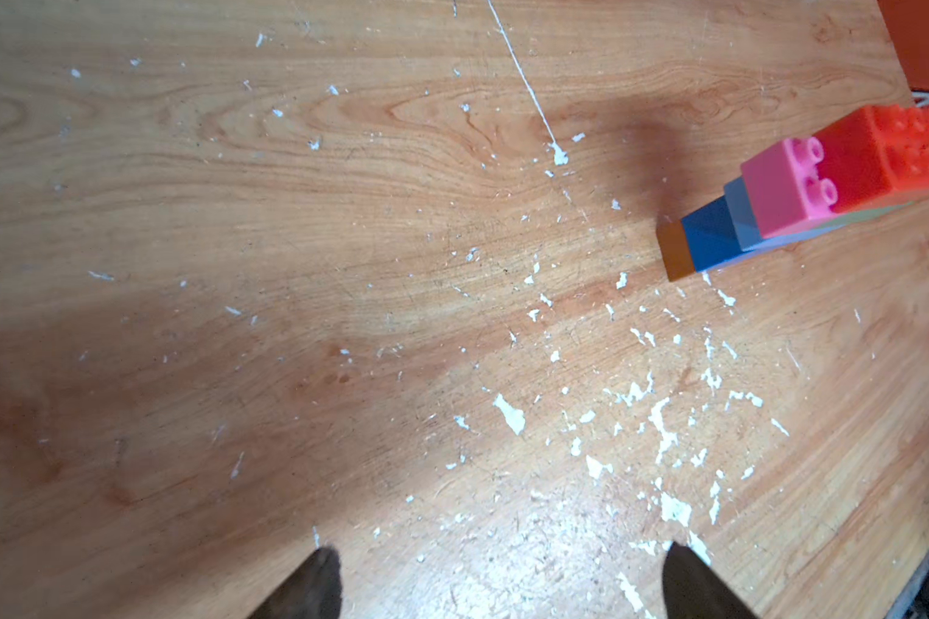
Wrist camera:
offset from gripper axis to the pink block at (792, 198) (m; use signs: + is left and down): -0.118, -0.060
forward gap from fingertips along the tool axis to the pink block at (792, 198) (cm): 10.7
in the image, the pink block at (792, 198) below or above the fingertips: above
